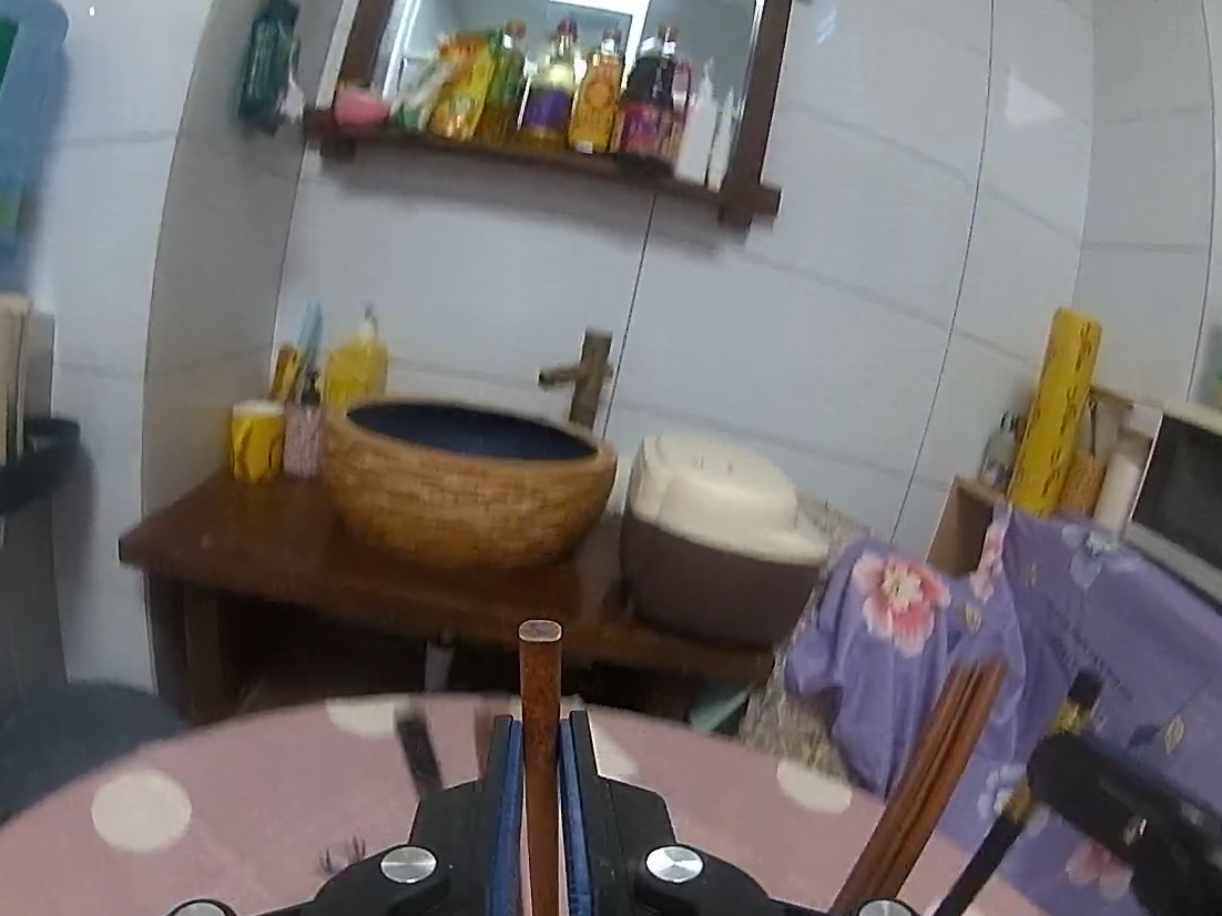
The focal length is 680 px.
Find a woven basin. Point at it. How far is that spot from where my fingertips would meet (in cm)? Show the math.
Where the fingertips would meet: at (540, 737), depth ≈ 13.1 cm
Woven basin: at (450, 484), depth ≈ 71.5 cm
Forward = object depth - fingertip depth = 71.5 - 13.1 = 58.4 cm
Right of the fingertips ≈ -9.6 cm
Down from the fingertips ≈ -11.5 cm
Straight-line distance = √(forward² + right² + down²) = √(58.4² + (-9.6)² + (-11.5)²) = 60.3 cm
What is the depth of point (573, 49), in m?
0.835
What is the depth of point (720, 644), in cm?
74.6
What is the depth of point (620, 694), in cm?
84.2
